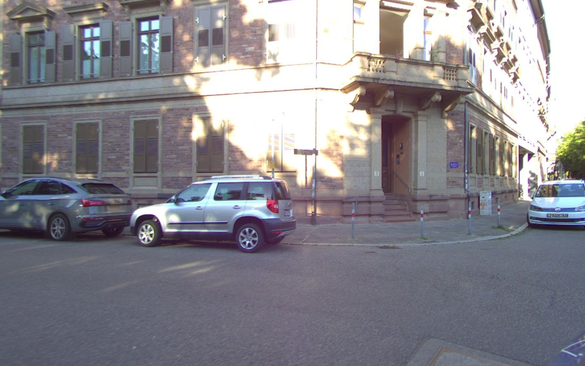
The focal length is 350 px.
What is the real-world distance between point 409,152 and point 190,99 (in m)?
8.63

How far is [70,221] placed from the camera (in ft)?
28.4

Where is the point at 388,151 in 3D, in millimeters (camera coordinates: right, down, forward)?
(3989, -1272, 14645)

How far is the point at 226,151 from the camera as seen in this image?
1300 centimetres

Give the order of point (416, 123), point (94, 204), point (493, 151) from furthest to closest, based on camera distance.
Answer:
point (493, 151) → point (416, 123) → point (94, 204)

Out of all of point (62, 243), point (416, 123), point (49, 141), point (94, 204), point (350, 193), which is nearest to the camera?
point (62, 243)

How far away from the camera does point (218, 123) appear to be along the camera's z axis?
42.7ft

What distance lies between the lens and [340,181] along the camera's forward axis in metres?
12.4

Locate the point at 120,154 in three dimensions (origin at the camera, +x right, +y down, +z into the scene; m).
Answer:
(-6.94, -1.12, 14.08)

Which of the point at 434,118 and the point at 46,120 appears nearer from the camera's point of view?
the point at 434,118

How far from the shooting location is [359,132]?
1248 centimetres

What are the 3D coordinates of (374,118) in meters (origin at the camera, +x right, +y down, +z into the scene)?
(2.92, -2.21, 12.56)

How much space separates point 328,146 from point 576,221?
8271mm

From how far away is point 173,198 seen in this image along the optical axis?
8093 mm

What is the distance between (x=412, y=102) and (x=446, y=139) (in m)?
2.00

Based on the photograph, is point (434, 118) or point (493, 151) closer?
point (434, 118)

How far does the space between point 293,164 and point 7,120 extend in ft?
43.4

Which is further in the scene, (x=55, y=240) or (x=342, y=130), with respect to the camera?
(x=342, y=130)

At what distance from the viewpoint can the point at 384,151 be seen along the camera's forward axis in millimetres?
15367

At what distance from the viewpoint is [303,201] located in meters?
12.3

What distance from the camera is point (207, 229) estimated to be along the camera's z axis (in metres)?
7.94

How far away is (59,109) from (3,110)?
121 inches

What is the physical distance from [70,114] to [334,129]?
1112 cm
